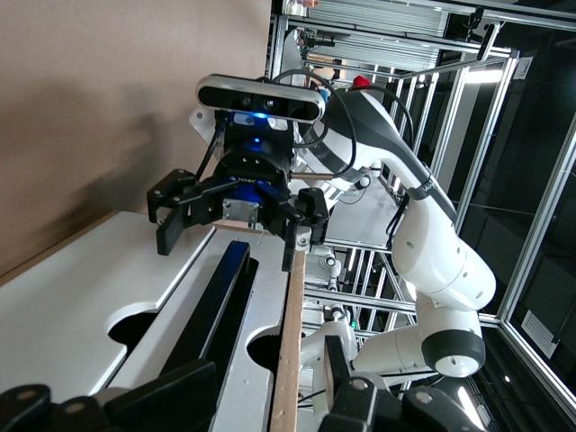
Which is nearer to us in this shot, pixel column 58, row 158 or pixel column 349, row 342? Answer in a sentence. In the comparison between pixel column 58, row 158 and pixel column 349, row 342, the closer to the camera is pixel column 58, row 158.
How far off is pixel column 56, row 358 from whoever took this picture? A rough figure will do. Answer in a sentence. Relative to the camera, pixel column 56, row 358 sits at a depth of 18cm.
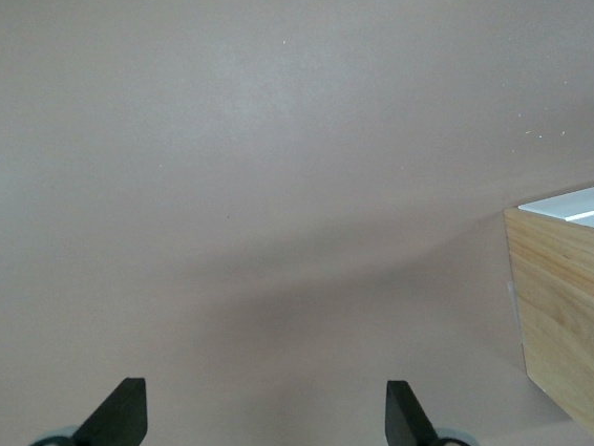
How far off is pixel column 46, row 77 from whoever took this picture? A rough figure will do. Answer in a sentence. Relative to the camera, pixel column 46, row 77 sits at a depth of 51cm.
